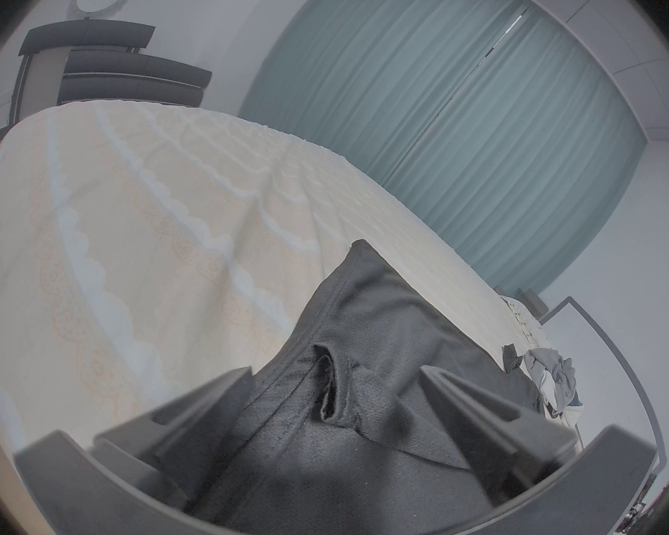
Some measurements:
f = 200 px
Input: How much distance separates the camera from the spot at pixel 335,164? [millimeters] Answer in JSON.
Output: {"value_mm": 735}
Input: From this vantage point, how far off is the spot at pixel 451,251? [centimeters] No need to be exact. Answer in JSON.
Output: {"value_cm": 103}
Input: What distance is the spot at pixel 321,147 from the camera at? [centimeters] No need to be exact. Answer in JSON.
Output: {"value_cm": 96}
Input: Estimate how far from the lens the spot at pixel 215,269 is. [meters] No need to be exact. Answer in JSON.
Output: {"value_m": 0.11}
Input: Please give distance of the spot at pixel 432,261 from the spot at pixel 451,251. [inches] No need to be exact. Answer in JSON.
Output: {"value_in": 27}
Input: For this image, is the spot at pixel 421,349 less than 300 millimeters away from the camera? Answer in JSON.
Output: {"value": true}
